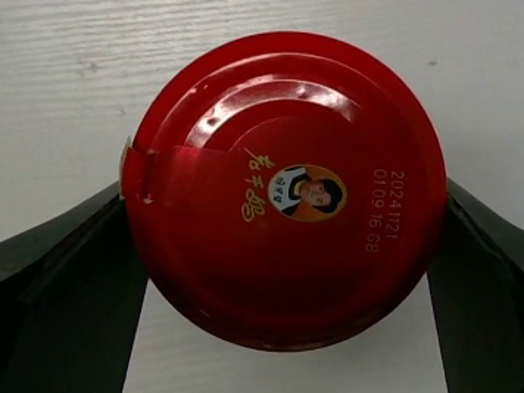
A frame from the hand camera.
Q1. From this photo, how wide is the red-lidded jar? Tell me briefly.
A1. Looks like 0.066m.

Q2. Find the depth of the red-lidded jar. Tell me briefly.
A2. Maybe 0.115m.

